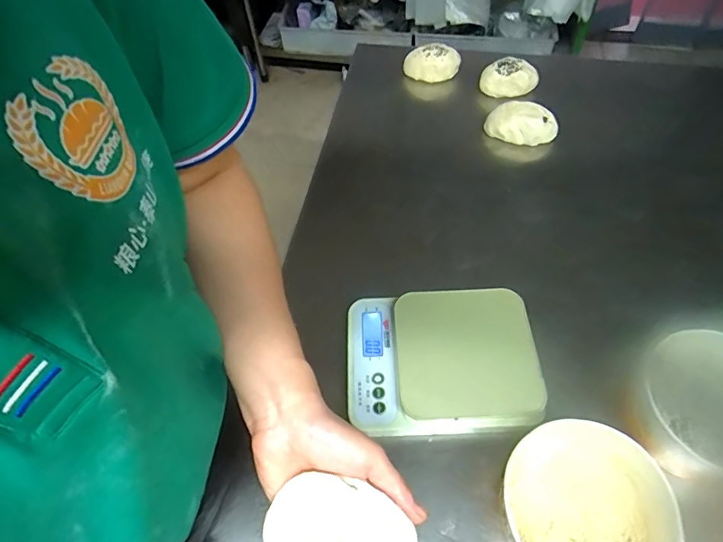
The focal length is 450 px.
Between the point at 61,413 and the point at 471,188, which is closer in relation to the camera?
the point at 61,413

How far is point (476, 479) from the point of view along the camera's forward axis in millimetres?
416

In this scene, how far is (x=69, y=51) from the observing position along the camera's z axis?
0.18m

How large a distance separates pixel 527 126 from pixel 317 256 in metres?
0.43

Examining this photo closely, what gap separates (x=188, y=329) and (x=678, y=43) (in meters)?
2.74

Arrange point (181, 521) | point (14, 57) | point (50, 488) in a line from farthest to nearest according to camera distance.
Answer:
point (181, 521) > point (50, 488) > point (14, 57)

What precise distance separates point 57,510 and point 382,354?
314mm

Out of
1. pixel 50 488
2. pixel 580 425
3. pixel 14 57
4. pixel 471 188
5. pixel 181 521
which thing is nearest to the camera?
pixel 14 57

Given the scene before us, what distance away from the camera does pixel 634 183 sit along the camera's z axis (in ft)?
2.56

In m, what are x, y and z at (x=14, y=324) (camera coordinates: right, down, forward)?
(-0.122, 0.019, 0.165)

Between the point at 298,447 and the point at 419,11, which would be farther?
the point at 419,11

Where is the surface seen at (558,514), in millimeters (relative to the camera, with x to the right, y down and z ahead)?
(167, 205, 376)

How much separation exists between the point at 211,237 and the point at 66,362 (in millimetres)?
183

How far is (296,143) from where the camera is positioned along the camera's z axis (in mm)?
2001

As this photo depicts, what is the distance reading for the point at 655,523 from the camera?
1.183ft

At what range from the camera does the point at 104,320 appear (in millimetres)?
189

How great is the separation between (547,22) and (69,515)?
222.6 cm

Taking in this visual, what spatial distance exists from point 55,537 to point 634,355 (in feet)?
1.69

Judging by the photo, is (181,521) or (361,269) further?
(361,269)

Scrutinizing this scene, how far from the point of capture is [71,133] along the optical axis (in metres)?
0.17

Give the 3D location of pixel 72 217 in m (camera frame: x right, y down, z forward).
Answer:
(-0.108, -0.020, 0.174)

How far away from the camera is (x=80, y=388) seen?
0.600ft

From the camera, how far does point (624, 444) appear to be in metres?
0.37
